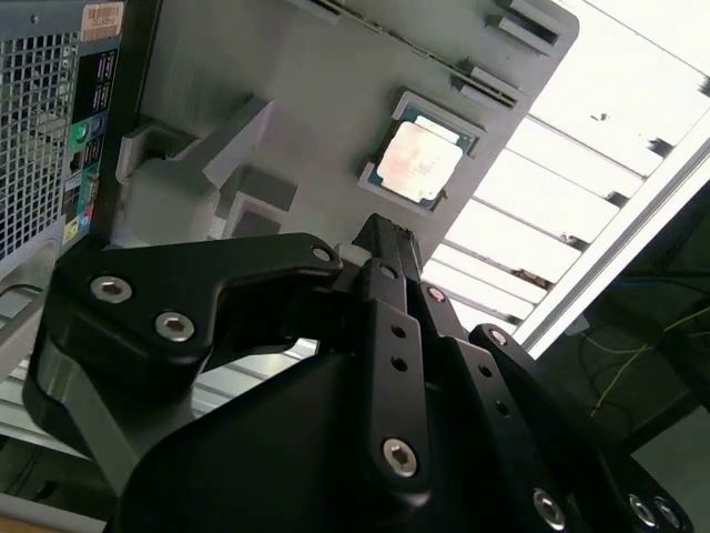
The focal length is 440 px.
Query: The point at (363,420) is how far from the camera in metres? Round it. Answer in a sentence.
Result: From where the picture was taken, the point at (363,420) is about 0.07 m away.
Query: Along the viewing direction, how far away is the point at (423,333) in metres? Round it. Answer in a sentence.
Result: The camera's distance to the point at (423,333) comes out to 0.11 m.
Query: Camera-wise, the point at (93,360) or the point at (272,348), which is closer? Answer in a sentence.
Result: Of the point at (93,360) and the point at (272,348), the one in front from the camera's view is the point at (93,360).
Query: How far apart are the point at (93,360) and the point at (355,345) in real space, point to point in metres? Round it. Answer in a sentence.
Result: The Euclidean distance from the point at (93,360) to the point at (355,345) measures 0.05 m.
